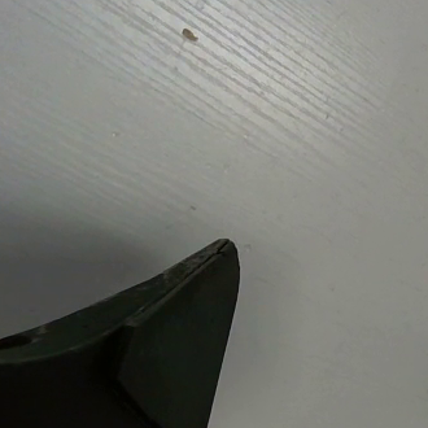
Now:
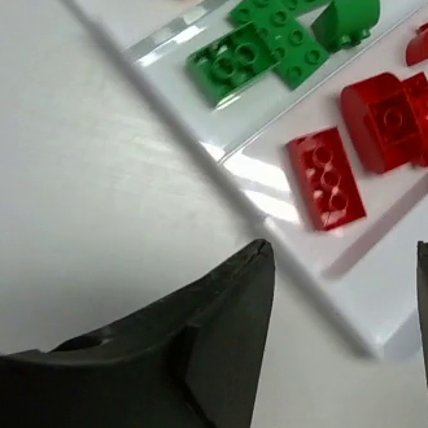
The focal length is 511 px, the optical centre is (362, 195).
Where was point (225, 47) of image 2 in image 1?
out of view
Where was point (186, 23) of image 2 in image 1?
out of view
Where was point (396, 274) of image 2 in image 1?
out of view
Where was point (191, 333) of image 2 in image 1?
on the gripper
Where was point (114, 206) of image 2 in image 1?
out of view
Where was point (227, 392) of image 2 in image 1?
on the gripper
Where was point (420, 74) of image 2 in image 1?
out of view
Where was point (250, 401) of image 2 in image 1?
on the gripper
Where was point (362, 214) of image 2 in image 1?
out of view
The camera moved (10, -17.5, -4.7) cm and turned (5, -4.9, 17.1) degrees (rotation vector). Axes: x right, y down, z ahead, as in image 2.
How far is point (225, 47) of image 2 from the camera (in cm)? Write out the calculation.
Same point in image 1: out of view, so can't triangulate
Depth ≈ 32.0 cm
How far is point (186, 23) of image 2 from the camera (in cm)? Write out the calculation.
Same point in image 1: out of view, so can't triangulate
Depth ≈ 31.4 cm
